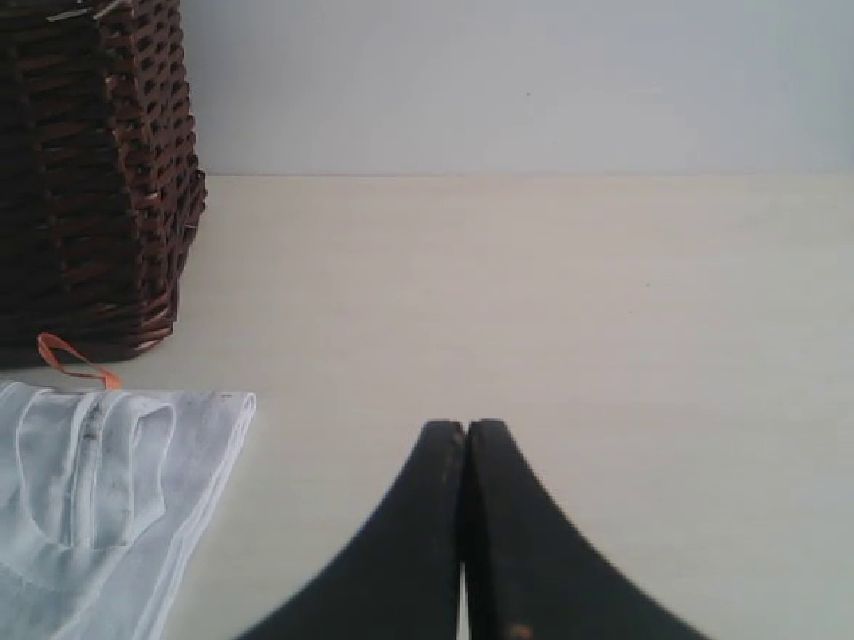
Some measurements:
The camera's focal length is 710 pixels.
(1) Hey, is the basket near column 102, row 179 within 70 cm of your fingertips right now?
Solution: yes
